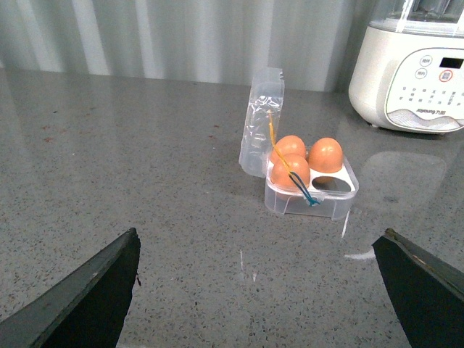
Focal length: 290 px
Is the separation between the egg near (291,144) and the tool tip below 10 cm? Yes or no?
No
